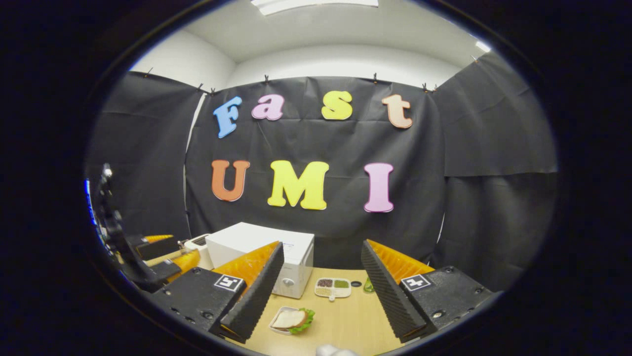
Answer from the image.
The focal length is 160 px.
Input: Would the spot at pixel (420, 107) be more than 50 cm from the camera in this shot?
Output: Yes
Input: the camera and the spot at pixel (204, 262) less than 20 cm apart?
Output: No
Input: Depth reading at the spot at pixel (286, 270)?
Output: 42.3 cm
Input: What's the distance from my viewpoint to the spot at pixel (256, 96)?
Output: 95.8 cm
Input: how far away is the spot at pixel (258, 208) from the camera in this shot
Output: 93.8 cm
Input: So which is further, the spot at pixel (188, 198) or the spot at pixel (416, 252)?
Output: The spot at pixel (188, 198)
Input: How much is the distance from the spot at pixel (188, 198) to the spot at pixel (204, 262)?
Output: 81.6 cm
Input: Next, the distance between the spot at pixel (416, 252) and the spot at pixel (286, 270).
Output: 84.2 cm
